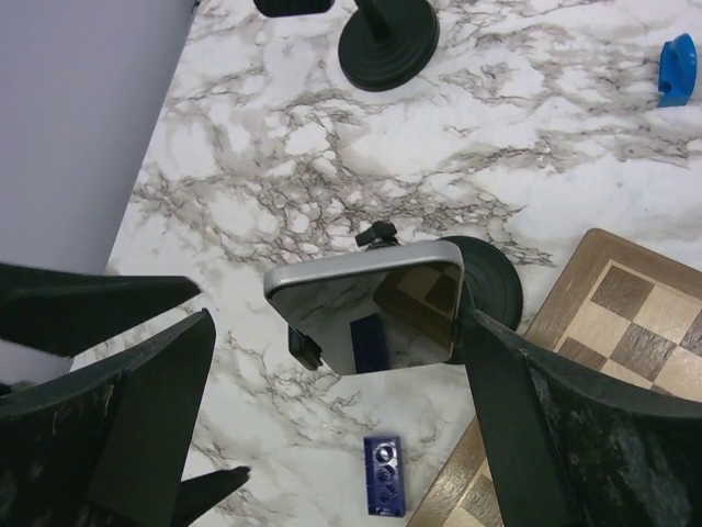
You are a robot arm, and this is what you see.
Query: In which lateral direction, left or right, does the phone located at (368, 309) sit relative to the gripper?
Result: right
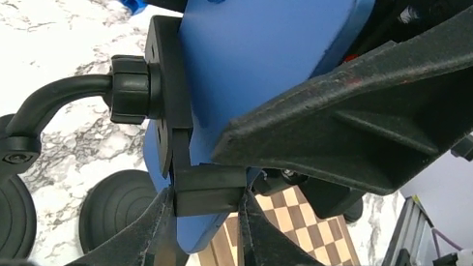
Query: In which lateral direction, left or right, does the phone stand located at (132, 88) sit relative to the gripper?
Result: left
